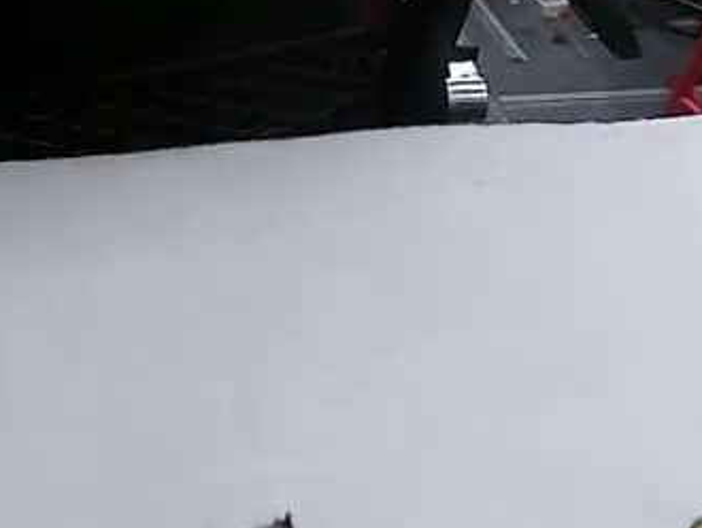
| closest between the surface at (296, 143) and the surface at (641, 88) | The surface at (296, 143). |
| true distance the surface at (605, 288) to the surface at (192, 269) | 13.2 centimeters. |
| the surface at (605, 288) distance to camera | 31.1 centimeters. |
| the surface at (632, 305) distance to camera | 30.7 centimeters. |
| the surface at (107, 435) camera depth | 24.5 centimeters. |
